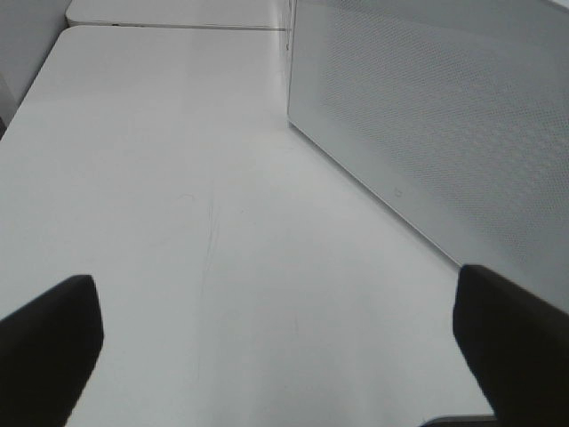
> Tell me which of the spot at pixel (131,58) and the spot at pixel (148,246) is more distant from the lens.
The spot at pixel (131,58).
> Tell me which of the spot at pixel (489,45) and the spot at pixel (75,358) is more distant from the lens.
The spot at pixel (489,45).
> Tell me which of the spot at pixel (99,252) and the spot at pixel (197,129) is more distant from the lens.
The spot at pixel (197,129).
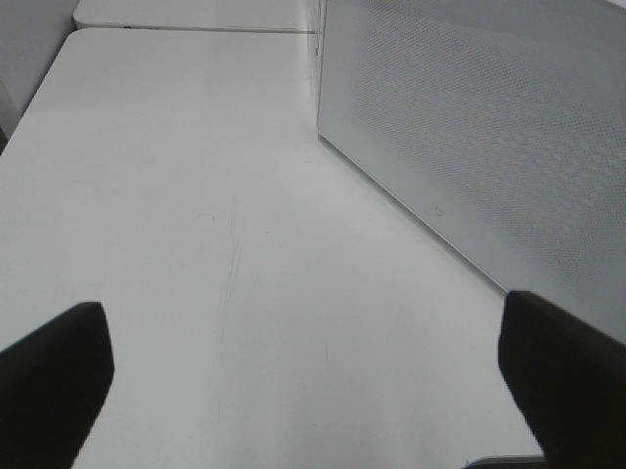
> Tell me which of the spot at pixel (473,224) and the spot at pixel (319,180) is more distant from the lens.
The spot at pixel (319,180).
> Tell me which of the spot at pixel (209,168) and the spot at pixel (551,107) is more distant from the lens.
The spot at pixel (209,168).
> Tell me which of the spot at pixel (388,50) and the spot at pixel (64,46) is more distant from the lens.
The spot at pixel (64,46).
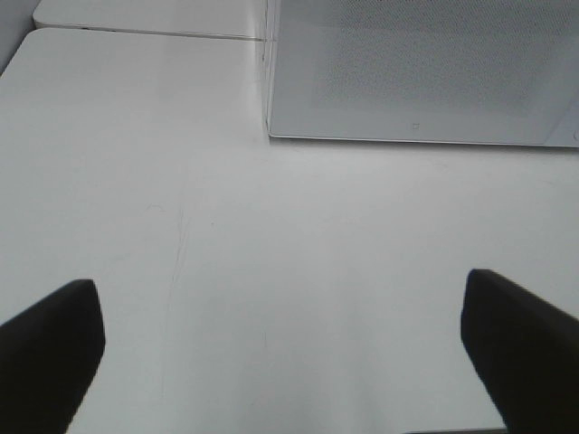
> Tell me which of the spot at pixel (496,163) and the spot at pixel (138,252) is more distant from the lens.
The spot at pixel (496,163).
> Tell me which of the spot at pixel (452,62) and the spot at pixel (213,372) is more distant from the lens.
The spot at pixel (452,62).
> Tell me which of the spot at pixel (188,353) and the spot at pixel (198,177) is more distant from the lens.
The spot at pixel (198,177).
